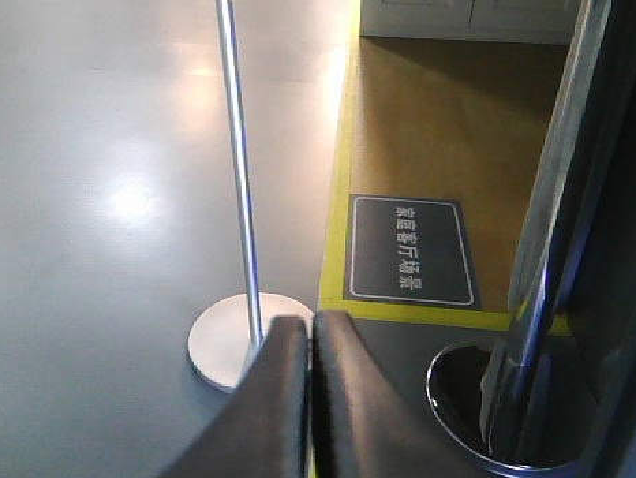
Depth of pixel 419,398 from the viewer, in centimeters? Depth: 127.7 centimeters.
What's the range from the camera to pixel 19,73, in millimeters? Its depth is about 2481 millimeters.
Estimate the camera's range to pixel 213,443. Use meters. Maybe 0.080 meters.
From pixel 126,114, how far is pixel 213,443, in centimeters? About 225.8 centimeters apart.
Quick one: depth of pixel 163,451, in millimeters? Around 1174 millimeters.
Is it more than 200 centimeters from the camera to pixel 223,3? No
